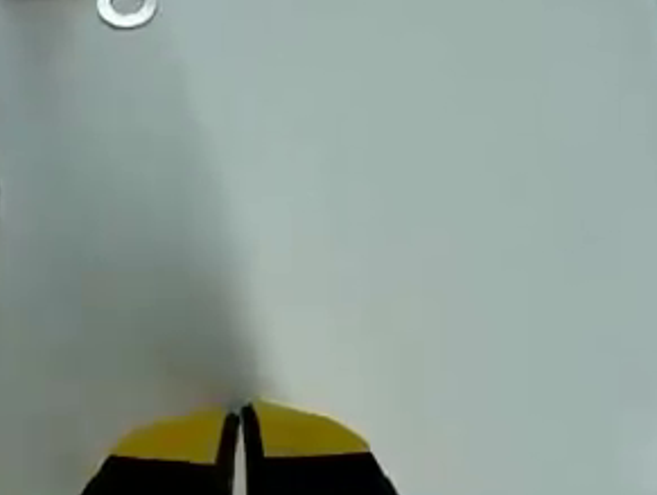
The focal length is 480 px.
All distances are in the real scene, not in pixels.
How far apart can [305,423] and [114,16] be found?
0.420 ft

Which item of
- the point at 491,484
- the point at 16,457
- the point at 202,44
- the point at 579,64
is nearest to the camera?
the point at 16,457

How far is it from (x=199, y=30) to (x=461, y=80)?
9.7 cm

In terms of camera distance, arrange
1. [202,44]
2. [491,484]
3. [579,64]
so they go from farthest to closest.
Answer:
[579,64], [491,484], [202,44]

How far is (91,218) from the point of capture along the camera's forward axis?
0.12 m

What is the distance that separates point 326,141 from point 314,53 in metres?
0.03

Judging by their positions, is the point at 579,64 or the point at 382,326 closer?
the point at 382,326

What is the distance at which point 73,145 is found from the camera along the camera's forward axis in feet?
0.38

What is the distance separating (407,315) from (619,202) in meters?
0.13

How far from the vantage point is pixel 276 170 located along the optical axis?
0.450ft

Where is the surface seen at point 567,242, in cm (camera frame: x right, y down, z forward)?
(9.9, 0.1, 17.9)

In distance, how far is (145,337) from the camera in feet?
0.39

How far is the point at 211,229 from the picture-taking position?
0.422ft

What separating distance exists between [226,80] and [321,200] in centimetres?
4.6

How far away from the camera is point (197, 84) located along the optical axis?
0.430ft

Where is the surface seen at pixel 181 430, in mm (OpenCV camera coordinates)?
(-30, 41, 96)

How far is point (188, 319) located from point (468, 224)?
0.10 meters

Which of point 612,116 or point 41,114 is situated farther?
point 612,116

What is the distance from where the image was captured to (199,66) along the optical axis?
13.2 centimetres

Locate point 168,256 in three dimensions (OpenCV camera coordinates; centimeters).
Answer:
(-4.3, 0.3, 12.4)

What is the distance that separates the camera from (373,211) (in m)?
0.15

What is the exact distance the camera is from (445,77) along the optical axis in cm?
16.5
